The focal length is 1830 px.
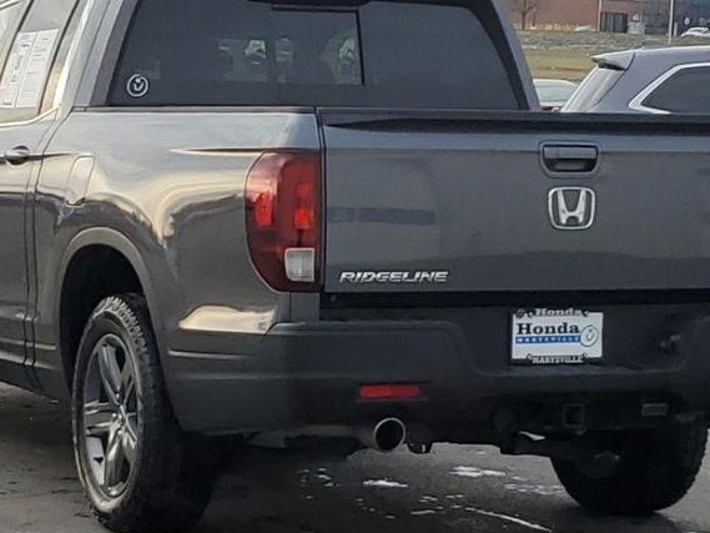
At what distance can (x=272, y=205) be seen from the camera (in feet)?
17.0

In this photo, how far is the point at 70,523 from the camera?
6337 mm

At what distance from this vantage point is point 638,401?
18.5 ft

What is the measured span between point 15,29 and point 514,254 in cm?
280

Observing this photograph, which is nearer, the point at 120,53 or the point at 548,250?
the point at 548,250

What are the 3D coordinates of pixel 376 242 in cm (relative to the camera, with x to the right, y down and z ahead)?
(6, -7, 522)

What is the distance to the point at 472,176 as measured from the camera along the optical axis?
5.34 m

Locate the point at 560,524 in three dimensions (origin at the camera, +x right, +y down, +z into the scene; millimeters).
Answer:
(744, 933, 6631)

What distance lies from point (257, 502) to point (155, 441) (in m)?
1.13

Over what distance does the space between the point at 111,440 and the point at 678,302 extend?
6.30 ft

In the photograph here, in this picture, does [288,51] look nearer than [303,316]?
No

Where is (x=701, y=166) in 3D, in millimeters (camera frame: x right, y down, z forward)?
(1065, -307, 5634)

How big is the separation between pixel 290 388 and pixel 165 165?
903mm

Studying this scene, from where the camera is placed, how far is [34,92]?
6917 mm

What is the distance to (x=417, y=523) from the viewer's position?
652 centimetres

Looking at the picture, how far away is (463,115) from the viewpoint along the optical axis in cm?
535

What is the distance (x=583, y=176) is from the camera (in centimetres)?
548

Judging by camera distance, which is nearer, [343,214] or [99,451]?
[343,214]

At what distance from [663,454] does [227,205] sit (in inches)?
83.0

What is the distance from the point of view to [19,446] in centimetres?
778

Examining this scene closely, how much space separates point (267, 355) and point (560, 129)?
1.11 metres
